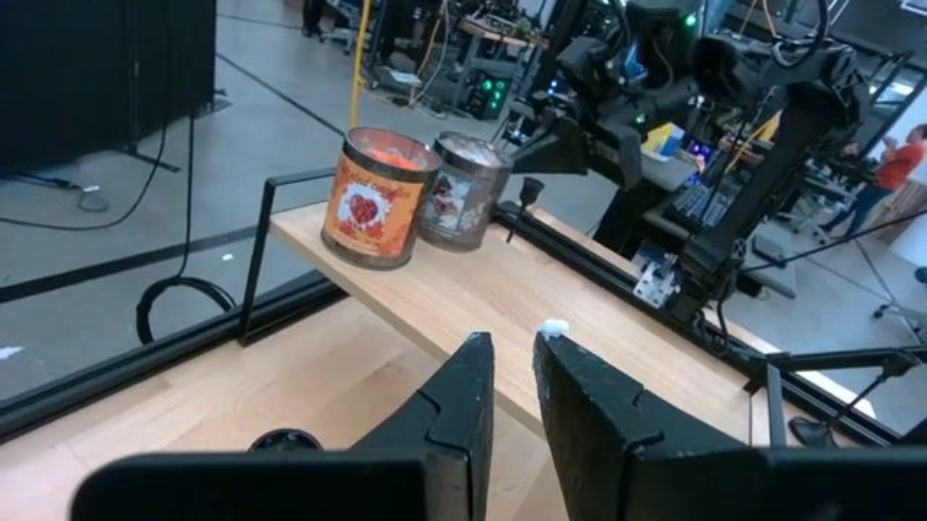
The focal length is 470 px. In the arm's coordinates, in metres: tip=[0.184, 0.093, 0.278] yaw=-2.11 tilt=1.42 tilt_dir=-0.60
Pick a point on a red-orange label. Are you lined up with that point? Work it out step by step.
Red-orange label: at (374, 201)
Spot straight below the gripper: below the image
Offset right in the image ~ -0.054 m
Offset up in the image ~ 0.233 m
Image right, in the arm's axes = (cos(yaw), sin(yaw)) = (cos(-2.11), sin(-2.11)) = (-0.513, -0.858)
Image up, in the arm's axes = (-sin(yaw), cos(yaw)) = (0.858, -0.513)
Move = offset right * image right + offset up * image up = -0.054 * (-0.513, -0.858) + 0.233 * (0.858, -0.513) = (0.228, -0.073) m
Target = tip + move = (0.184, 0.093) + (0.228, -0.073) = (0.412, 0.020) m
Length of the move = sqrt(0.228**2 + (-0.073)**2) = 0.239 m
Lined up (within 0.02 m)? 0.239 >= 0.02, so no
